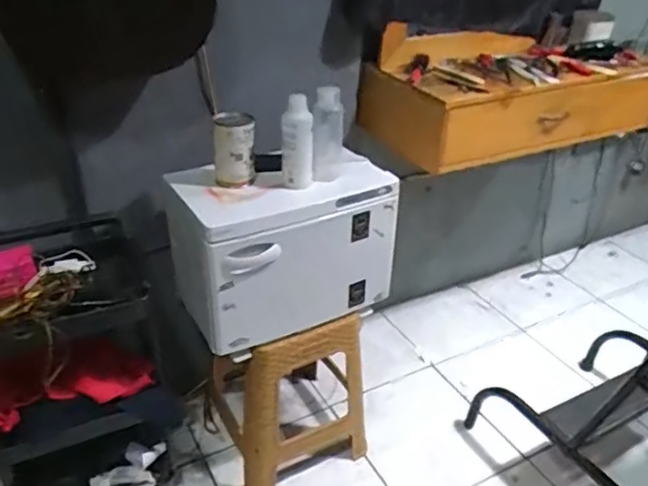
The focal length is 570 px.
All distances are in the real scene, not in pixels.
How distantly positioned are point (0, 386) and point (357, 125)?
1.148 metres

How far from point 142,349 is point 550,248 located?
1729mm

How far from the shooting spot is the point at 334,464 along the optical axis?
61.77 inches

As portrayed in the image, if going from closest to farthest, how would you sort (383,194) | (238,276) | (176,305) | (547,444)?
(238,276)
(383,194)
(176,305)
(547,444)

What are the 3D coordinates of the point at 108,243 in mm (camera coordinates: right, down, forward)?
(-481, 1, 1252)

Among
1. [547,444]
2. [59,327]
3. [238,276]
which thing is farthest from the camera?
[547,444]

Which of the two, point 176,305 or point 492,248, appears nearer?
point 176,305

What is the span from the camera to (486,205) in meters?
2.213

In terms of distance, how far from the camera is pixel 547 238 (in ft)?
7.804

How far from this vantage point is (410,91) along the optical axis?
1.425 m

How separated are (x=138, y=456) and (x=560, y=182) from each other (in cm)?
175.5

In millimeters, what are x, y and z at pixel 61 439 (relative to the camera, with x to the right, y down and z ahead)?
(-550, 411, 1167)

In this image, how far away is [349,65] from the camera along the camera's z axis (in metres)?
1.523

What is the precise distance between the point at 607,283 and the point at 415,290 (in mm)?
743

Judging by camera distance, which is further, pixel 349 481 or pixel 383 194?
pixel 349 481

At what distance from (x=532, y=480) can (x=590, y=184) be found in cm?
118.0

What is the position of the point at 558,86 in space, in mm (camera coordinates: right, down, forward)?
(586, -395, 1488)

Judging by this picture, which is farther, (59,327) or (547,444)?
(547,444)

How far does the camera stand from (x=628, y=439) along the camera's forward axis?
5.502 feet

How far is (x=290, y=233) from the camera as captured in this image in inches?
46.04

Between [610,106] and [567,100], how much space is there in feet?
0.581

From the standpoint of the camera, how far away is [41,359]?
103.4 centimetres

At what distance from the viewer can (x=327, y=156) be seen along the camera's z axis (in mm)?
1371
